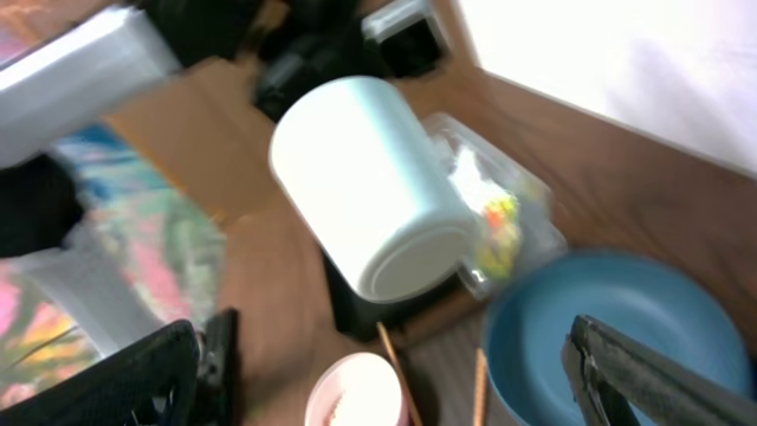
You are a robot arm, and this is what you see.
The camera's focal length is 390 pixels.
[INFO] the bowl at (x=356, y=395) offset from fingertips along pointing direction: 25.6cm
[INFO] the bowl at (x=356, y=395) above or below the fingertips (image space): Below
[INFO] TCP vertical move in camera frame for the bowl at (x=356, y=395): Down
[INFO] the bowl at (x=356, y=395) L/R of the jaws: Left
